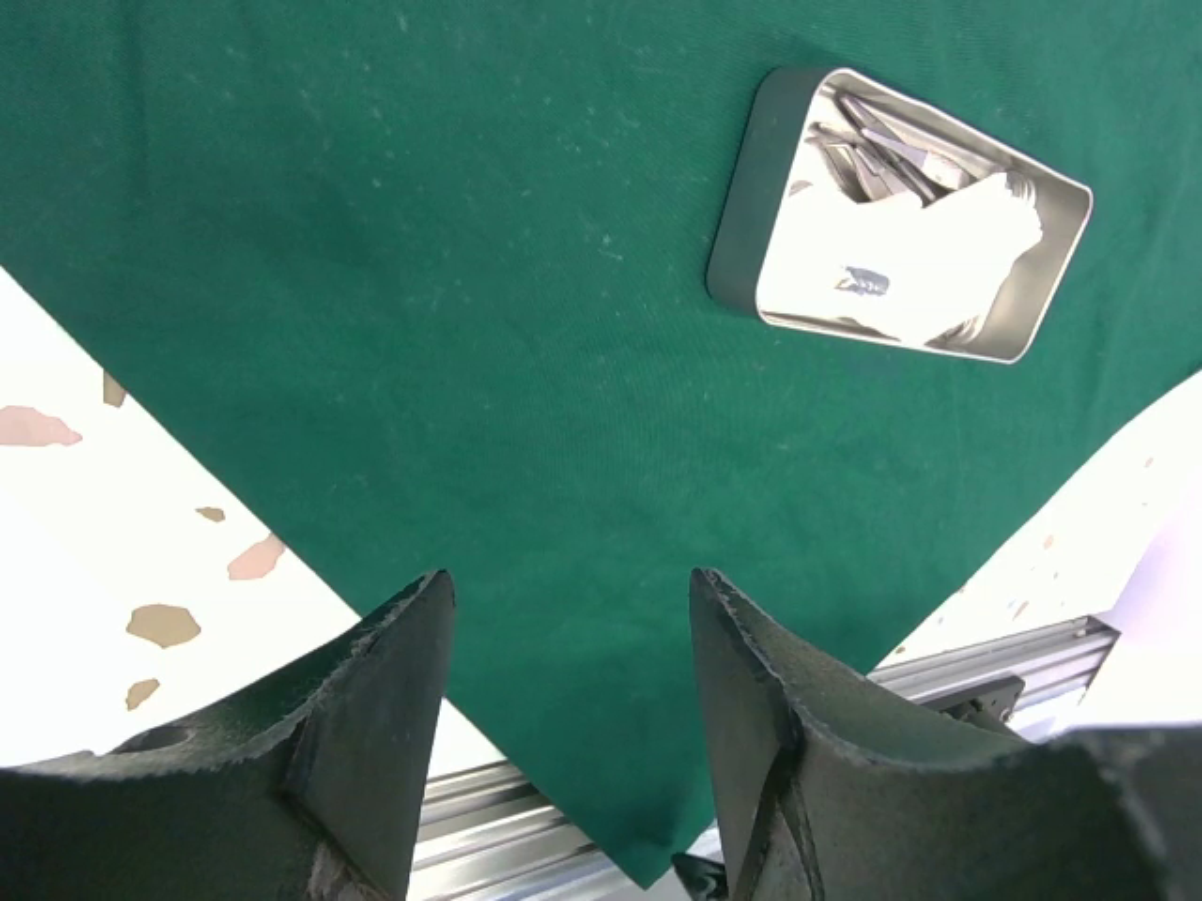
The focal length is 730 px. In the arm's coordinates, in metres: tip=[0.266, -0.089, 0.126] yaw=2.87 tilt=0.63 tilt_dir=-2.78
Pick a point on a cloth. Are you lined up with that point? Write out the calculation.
Cloth: pixel (382, 244)
Where the gripper would land if it went straight down: (404, 388)
Offset right in the image ≈ -0.001 m
Offset up in the image ≈ 0.045 m
Image right, in the arm's axes = (cos(yaw), sin(yaw)) = (cos(2.87), sin(2.87)) = (-0.963, 0.268)
Image up, in the arm's axes = (-sin(yaw), cos(yaw)) = (-0.268, -0.963)
Move = offset right × image right + offset up × image up = -0.001 × (-0.963, 0.268) + 0.045 × (-0.268, -0.963) = (-0.011, -0.044) m
New position = tip + move = (0.266, -0.089) + (-0.011, -0.044) = (0.255, -0.133) m
Length of the move = √((-0.011)² + (-0.044)²) = 0.045 m
Lined up (within 0.02 m)? 0.045 ≥ 0.02, so no
